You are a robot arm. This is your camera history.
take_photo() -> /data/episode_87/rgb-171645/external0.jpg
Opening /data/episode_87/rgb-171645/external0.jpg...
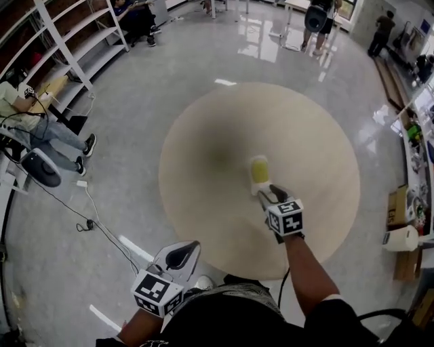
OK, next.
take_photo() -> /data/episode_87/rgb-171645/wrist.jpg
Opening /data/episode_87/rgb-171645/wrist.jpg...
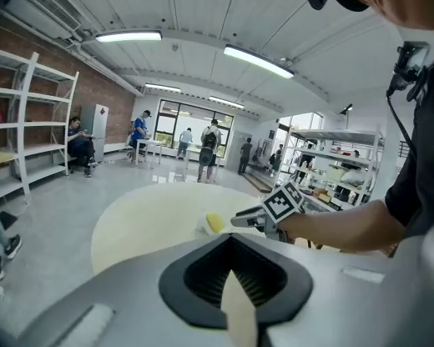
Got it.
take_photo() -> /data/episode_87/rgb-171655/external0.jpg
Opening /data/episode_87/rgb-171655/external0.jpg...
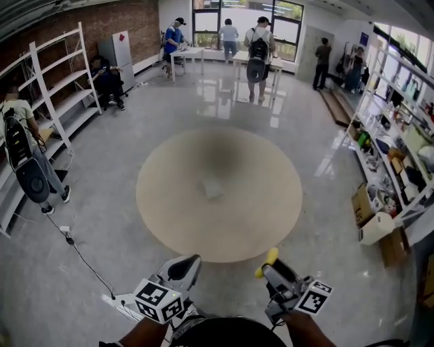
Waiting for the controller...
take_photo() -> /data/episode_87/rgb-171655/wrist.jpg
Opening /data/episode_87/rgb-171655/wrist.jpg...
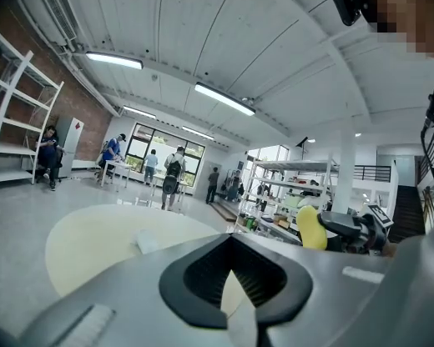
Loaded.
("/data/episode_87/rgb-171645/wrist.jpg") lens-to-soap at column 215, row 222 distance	0.46 m
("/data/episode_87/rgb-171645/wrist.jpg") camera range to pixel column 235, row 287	0.27 m
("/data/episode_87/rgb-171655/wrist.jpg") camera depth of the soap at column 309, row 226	0.17 m
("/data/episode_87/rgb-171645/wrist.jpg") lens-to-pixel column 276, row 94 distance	3.12 m
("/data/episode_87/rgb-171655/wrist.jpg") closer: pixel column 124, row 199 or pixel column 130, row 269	pixel column 130, row 269
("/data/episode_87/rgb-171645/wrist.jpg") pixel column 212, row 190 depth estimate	0.96 m
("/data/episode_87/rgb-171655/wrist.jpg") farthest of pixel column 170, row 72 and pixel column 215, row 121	pixel column 215, row 121
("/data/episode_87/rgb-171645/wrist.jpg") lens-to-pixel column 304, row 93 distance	2.45 m
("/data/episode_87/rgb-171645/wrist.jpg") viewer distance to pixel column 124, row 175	2.65 m
